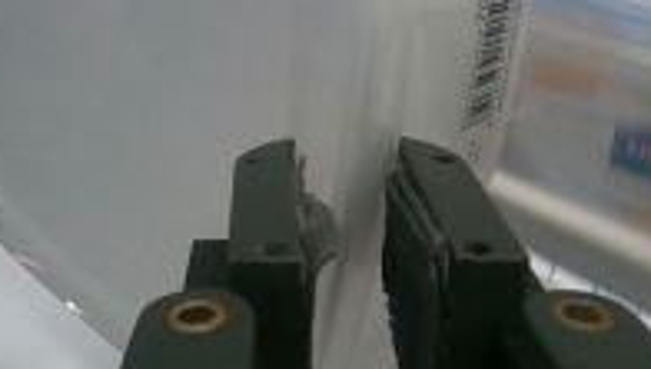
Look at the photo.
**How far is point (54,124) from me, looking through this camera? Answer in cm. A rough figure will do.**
17

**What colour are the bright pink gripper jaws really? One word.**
Black

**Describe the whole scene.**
Two dark gripper jaws are open in front of a large, pale, translucent item that looks like plastic. A barcode shows near the top right of it. The background on the right is blurry, with a patch of blue and a hint of orange.

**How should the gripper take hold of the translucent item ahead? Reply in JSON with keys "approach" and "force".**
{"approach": "line the open jaws up with an edge or ridge, then close slowly", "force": "gentle, so that it doesn't bend or slip"}

